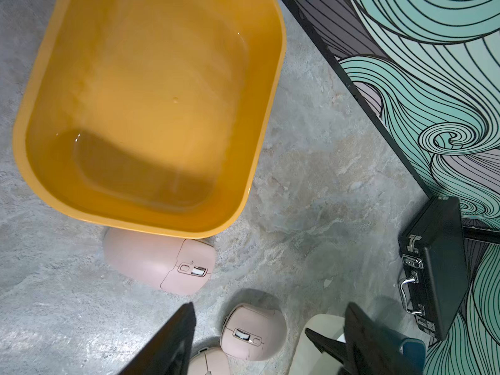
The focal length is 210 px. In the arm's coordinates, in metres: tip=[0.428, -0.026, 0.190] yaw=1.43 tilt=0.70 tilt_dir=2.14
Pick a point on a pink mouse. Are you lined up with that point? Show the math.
Pink mouse: at (254, 331)
Where the gripper would land if lowered vertically: (192, 238)
Gap right in the image ≈ 0.074 m
Gap up in the image ≈ -0.120 m
Image right, in the arm's axes = (cos(yaw), sin(yaw)) = (cos(1.43), sin(1.43)) = (0.140, 0.990)
Image up, in the arm's axes = (-sin(yaw), cos(yaw)) = (-0.990, 0.140)
Move = gap right * image right + gap up * image up = 0.074 * (0.140, 0.990) + (-0.120) * (-0.990, 0.140) = (0.129, 0.056) m
Goal = tip + move = (0.428, -0.026) + (0.129, 0.056) = (0.557, 0.030) m
Length of the move = sqrt(0.129^2 + 0.056^2) = 0.141 m
Lined up (within 0.02 m)? 0.141 >= 0.02, so no
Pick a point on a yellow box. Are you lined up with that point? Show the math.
Yellow box: at (254, 153)
Where the gripper would land if lowered vertically: (192, 238)
Gap right in the image ≈ 0.053 m
Gap up in the image ≈ 0.082 m
Image right, in the arm's axes = (cos(yaw), sin(yaw)) = (cos(1.43), sin(1.43)) = (0.140, 0.990)
Image up, in the arm's axes = (-sin(yaw), cos(yaw)) = (-0.990, 0.140)
Move = gap right * image right + gap up * image up = 0.053 * (0.140, 0.990) + 0.082 * (-0.990, 0.140) = (-0.074, 0.064) m
Goal = tip + move = (0.428, -0.026) + (-0.074, 0.064) = (0.354, 0.038) m
Length of the move = sqrt((-0.074)^2 + 0.064^2) = 0.098 m
Lined up (within 0.02 m)? 0.098 >= 0.02, so no
